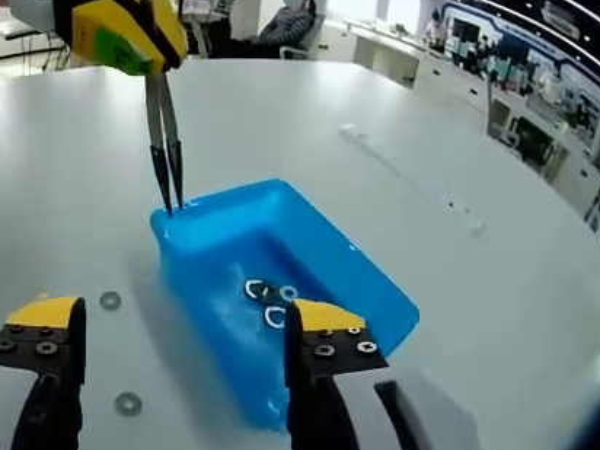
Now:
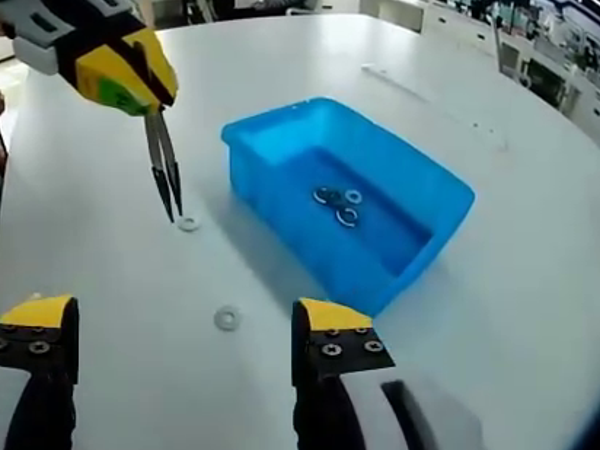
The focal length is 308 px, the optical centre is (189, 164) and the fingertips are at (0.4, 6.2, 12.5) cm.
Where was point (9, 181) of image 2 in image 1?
out of view
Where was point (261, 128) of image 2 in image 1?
[200, 214]
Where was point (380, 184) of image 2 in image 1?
[323, 279]
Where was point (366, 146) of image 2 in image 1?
[314, 239]
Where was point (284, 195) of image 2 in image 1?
[209, 291]
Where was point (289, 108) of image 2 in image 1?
[238, 190]
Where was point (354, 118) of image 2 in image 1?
[306, 208]
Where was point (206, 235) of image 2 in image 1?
[123, 316]
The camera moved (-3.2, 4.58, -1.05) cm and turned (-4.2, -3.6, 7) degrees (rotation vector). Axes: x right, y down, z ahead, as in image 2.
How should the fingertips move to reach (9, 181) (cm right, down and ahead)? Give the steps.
In image 1: out of view, so can't triangulate
Depth ~ 28.2 cm
Right of the camera ~ -18.7 cm
Down from the camera ~ 1.8 cm
From the fingertips = (right, down, depth) - fingertips = (-18.7, 1.8, 28.2) - (0.4, 6.2, 12.5) = (-19.1, -4.4, 15.7) cm
Between the fingers? no
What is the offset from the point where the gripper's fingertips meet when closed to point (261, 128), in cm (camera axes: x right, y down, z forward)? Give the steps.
In image 1: (200, 214)
Lens distortion: small
Without the rotation = (200, 214) rotated by (4.2, 3.6, -7) degrees = (224, 188)
Shift in y = 188 - 128 = 60 px
Pixels from centre = 188 - 164 = 24 px
Depth = (focal length * move down - pixels from centre * move ahead) / shift = (308 * 4.58 - 24 * (-1.05)) / 60 = (1410.64 - (-25.2)) / 60 = 1435.84 / 60 = 23.9 cm
Right of the camera ~ 5.8 cm
Down from the camera ~ -2.8 cm
From the fingertips = (right, down, depth) - fingertips = (5.8, -2.8, 23.9) - (0.4, 6.2, 12.5) = (5.4, -9.0, 11.4) cm
Between the fingers? no
